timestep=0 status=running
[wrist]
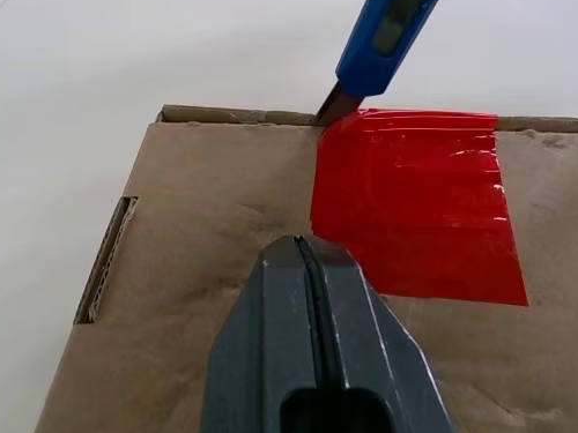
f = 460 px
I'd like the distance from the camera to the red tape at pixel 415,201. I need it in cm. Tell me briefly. The camera is 11.7 cm from the red tape at pixel 415,201.
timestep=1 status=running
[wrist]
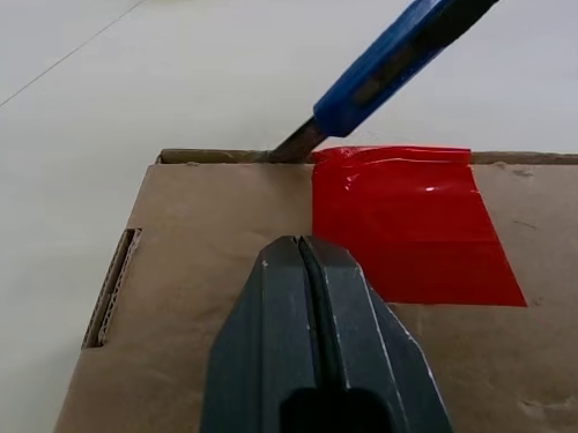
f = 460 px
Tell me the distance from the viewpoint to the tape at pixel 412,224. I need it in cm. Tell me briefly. About 11.4 cm.
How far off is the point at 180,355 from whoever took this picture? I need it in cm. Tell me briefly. 8.7 cm, roughly.
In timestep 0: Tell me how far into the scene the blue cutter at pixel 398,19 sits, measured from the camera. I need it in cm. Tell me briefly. 10.3 cm from the camera.
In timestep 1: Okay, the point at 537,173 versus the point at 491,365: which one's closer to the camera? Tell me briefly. The point at 491,365 is nearer the lens.
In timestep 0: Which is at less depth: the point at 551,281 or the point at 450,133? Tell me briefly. The point at 551,281 is closer.
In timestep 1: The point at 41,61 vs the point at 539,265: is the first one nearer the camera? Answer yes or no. No
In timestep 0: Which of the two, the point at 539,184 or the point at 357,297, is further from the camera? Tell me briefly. Farther: the point at 539,184
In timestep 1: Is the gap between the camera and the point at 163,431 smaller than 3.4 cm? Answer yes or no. No
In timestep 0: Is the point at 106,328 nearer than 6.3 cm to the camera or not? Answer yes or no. No
